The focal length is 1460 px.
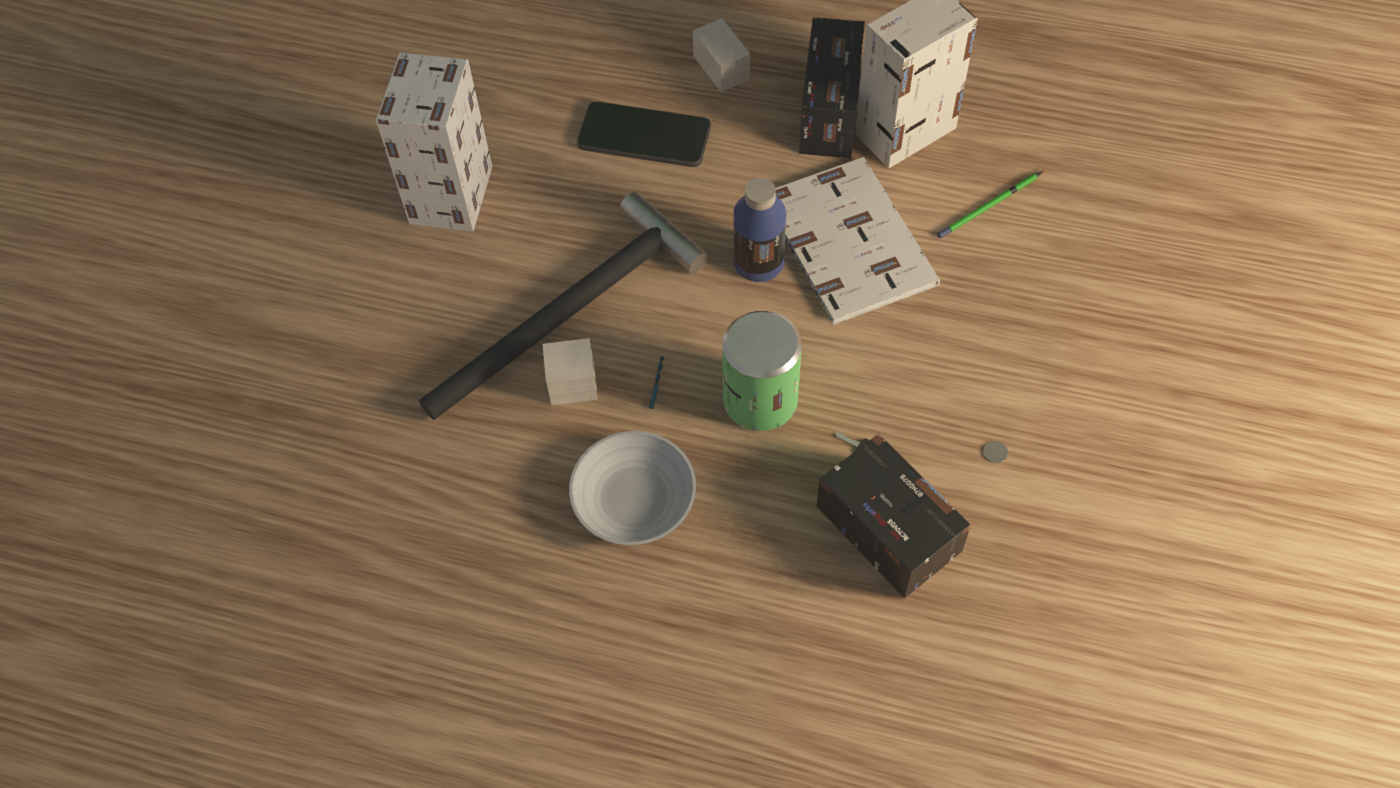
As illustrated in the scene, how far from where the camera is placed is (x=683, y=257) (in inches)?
59.57

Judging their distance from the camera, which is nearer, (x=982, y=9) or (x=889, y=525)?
(x=889, y=525)

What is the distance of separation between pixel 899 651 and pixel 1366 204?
28.62 inches

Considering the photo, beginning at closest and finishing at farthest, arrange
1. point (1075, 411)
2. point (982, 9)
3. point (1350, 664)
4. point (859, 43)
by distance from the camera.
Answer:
point (1350, 664) < point (1075, 411) < point (859, 43) < point (982, 9)

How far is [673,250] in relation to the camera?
59.82 inches

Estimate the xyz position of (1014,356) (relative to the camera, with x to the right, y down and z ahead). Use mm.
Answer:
(317, -38, 1469)

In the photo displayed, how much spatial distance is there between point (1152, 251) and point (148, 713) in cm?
108.6

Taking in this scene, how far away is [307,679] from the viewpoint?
4.312 ft

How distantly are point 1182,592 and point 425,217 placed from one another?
852 millimetres

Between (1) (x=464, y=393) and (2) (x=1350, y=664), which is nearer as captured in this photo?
(2) (x=1350, y=664)

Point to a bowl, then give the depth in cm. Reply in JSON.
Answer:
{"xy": [632, 487], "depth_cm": 140.0}

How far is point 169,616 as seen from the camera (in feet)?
4.422

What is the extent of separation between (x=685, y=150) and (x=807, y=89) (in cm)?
15.1

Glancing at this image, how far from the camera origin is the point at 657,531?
136.6cm

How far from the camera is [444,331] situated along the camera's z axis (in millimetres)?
1499

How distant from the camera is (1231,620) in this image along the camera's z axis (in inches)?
52.10

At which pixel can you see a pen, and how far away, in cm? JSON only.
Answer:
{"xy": [988, 205], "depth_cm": 155.7}

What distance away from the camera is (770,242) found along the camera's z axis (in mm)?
1464

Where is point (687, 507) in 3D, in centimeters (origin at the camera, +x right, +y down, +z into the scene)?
(-1.2, 10.6, 136.6)
